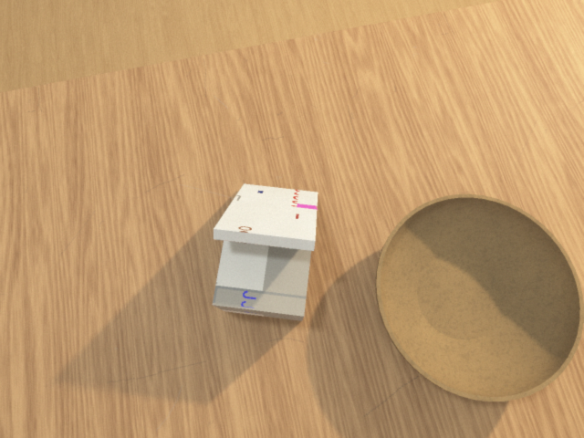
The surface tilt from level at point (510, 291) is 22 degrees.
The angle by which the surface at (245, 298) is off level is 0 degrees.
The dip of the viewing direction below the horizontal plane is 72 degrees.
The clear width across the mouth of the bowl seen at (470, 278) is 12.5 centimeters.
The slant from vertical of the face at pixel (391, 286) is 56 degrees.
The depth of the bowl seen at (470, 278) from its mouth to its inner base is 3.1 centimeters.
